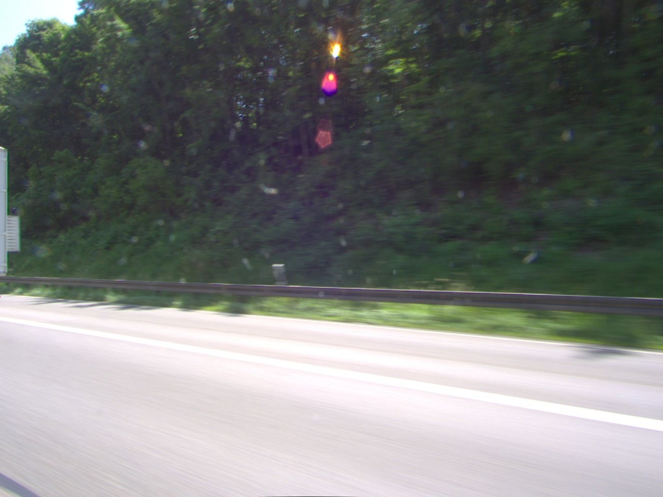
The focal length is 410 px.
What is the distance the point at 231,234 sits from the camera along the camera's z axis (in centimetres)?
1890

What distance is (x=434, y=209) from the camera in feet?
55.5

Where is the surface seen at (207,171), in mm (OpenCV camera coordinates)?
(-7786, -4612, 25117)

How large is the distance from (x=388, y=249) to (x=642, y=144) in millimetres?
8389

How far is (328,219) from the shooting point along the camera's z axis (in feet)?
61.7

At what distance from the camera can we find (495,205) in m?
15.5

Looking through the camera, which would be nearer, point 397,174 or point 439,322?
point 439,322

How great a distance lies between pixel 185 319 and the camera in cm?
1008

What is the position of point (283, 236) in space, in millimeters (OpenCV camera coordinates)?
(-2015, -486, 16896)

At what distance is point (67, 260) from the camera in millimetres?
23699

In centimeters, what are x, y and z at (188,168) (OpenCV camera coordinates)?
(-938, -502, 2615)

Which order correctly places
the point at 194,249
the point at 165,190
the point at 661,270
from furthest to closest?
1. the point at 165,190
2. the point at 194,249
3. the point at 661,270

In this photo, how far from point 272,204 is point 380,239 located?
810 cm

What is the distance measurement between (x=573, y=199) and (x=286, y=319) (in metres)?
10.8

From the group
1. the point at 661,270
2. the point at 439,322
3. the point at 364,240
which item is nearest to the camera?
the point at 439,322

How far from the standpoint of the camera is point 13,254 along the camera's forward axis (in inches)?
344

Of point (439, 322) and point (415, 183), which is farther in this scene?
point (415, 183)

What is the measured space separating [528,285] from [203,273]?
473 inches

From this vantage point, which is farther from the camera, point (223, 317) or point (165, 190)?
point (165, 190)

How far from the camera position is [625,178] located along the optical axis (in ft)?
46.0

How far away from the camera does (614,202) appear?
12.4m

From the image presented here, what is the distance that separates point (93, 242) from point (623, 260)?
26.0 meters

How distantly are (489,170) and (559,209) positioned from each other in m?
2.95
